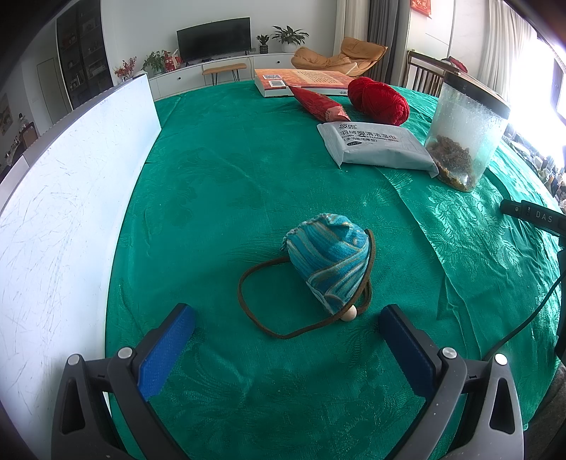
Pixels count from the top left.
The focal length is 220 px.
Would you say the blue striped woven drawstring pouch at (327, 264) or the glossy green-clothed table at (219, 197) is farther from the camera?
the glossy green-clothed table
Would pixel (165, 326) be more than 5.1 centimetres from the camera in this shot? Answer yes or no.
yes
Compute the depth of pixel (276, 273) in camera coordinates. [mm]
124 millimetres
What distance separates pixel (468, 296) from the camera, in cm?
11 centimetres
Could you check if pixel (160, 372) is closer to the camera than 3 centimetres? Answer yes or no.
no
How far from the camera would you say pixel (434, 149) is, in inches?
7 inches
